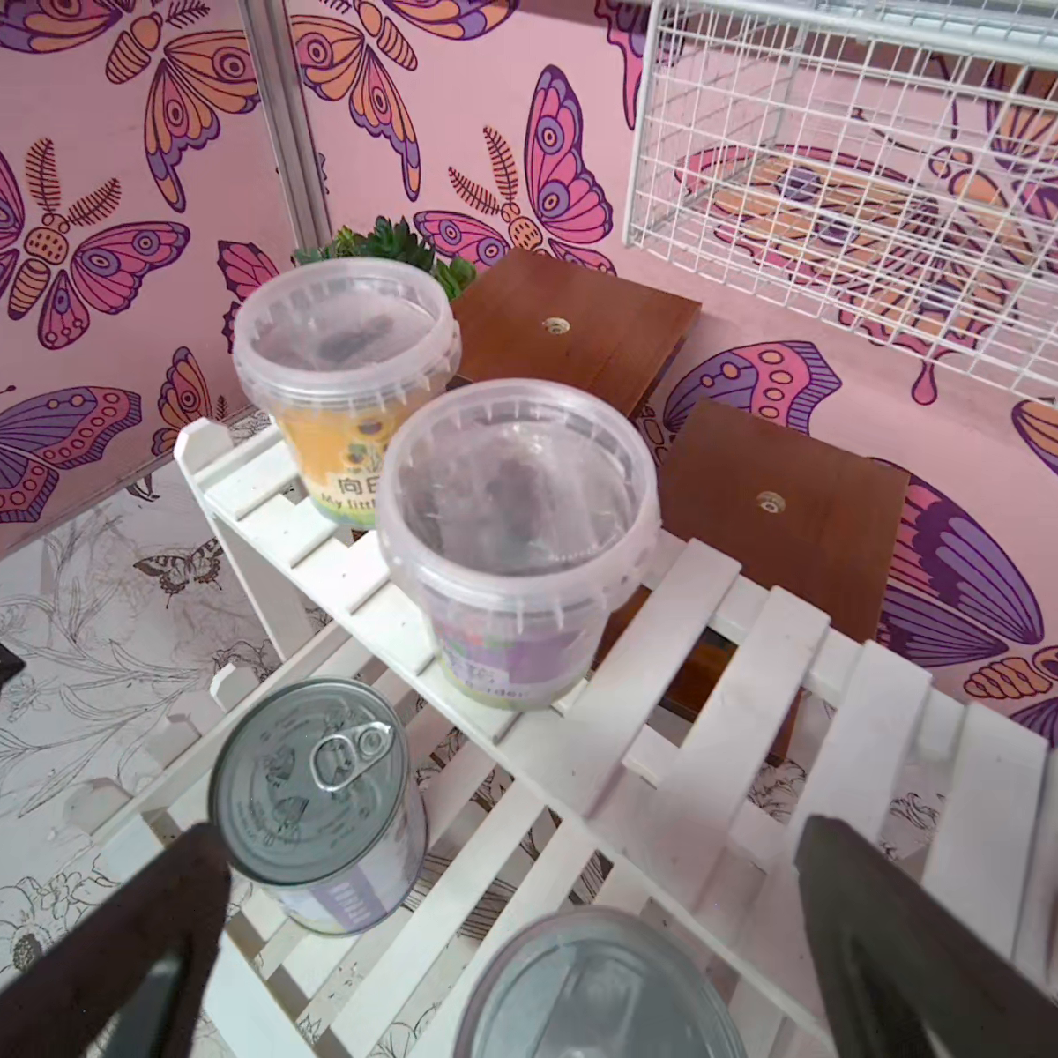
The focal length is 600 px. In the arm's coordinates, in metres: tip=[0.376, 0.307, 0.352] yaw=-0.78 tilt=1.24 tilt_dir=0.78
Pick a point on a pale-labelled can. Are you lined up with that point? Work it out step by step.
Pale-labelled can: at (315, 802)
Where the gripper would land if lowered straight down: (511, 973)
Offset right in the image ≈ -0.073 m
Offset up in the image ≈ 0.056 m
Image right, in the arm's axes = (cos(yaw), sin(yaw)) = (cos(-0.78), sin(-0.78)) = (0.711, -0.703)
Image up, in the arm's axes = (-sin(yaw), cos(yaw)) = (0.703, 0.711)
Move = offset right × image right + offset up × image up = -0.073 × (0.711, -0.703) + 0.056 × (0.703, 0.711) = (-0.013, 0.091) m
Target = tip + move = (0.376, 0.307) + (-0.013, 0.091) = (0.363, 0.398) m
Length of the move = √((-0.013)² + 0.091²) = 0.092 m
Lined up (within 0.02 m)? 0.092 ≥ 0.02, so no
